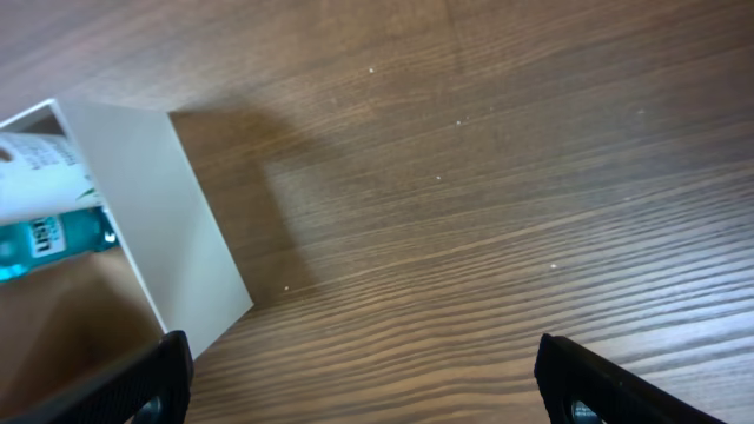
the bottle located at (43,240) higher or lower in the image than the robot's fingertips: higher
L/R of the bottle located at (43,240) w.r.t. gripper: left
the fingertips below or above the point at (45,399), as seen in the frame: above
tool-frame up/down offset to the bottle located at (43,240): down: 54 mm
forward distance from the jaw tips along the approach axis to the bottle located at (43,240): 153 mm
